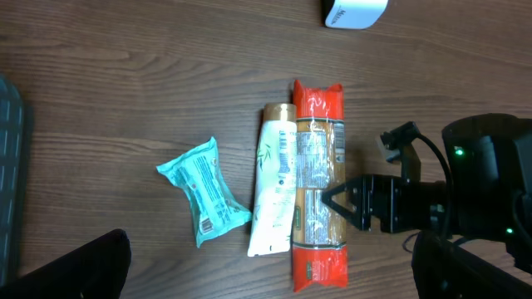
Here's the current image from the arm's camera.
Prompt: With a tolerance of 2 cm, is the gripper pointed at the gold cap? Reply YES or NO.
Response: NO

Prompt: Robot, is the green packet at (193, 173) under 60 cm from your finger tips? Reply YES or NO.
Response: YES

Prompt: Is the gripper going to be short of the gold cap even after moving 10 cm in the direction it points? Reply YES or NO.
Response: YES

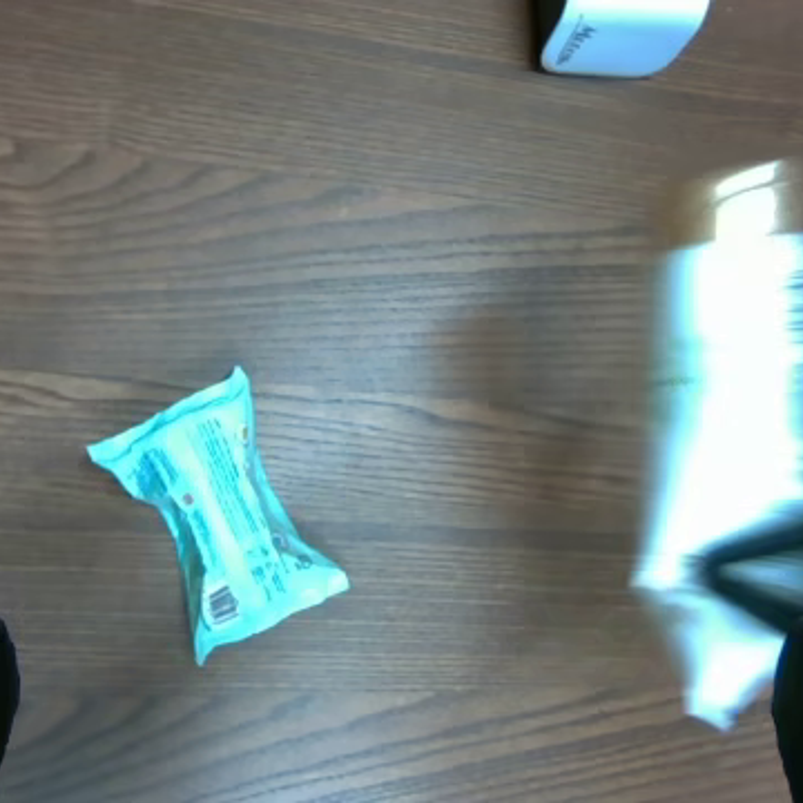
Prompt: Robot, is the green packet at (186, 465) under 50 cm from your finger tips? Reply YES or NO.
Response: YES

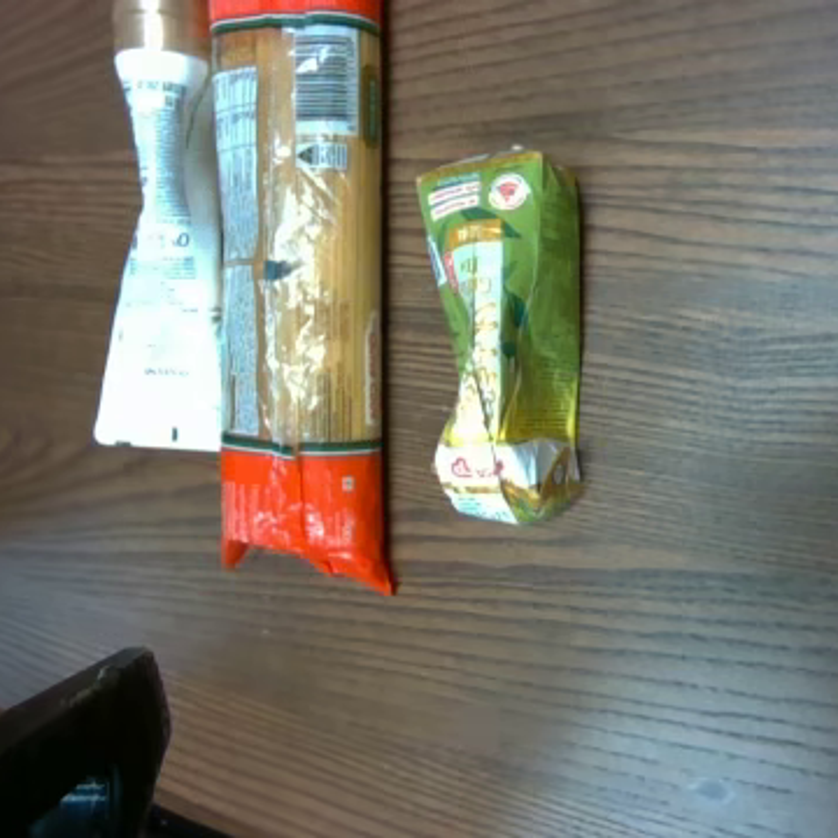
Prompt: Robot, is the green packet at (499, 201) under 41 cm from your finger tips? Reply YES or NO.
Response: YES

